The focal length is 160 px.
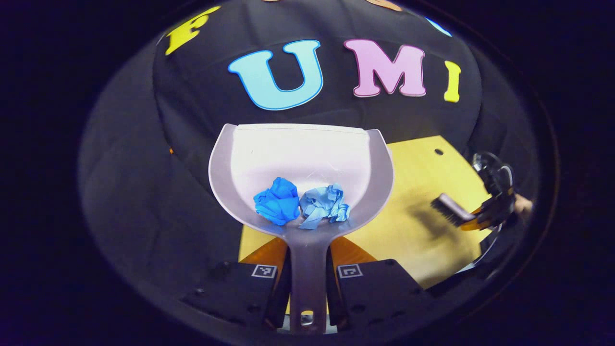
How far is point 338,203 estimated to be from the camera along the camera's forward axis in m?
0.15

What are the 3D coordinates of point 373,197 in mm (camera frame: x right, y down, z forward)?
(69, 26, 150)

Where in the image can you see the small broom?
(447,209)

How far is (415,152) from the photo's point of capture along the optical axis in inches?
16.93

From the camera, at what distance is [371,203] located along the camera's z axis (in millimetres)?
145

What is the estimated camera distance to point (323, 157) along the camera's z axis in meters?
0.17

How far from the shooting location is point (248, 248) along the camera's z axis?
1.046 feet

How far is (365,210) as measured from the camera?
142 millimetres

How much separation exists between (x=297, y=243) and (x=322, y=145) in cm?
12.4

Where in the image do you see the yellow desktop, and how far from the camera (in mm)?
(423,191), 322 mm

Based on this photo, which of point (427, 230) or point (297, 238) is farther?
point (427, 230)

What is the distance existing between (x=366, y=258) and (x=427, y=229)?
0.972ft

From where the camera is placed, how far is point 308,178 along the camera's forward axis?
0.17 metres

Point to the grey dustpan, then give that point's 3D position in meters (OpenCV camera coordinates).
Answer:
(302, 154), at (-0.005, -0.028, 0.174)

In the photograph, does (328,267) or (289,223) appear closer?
(328,267)

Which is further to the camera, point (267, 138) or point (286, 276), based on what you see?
point (267, 138)

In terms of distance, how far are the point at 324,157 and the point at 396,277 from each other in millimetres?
150

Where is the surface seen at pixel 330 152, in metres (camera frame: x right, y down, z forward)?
(0.028, -0.031, 0.176)

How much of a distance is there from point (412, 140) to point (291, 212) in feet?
1.91

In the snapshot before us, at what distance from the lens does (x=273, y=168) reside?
16.8cm
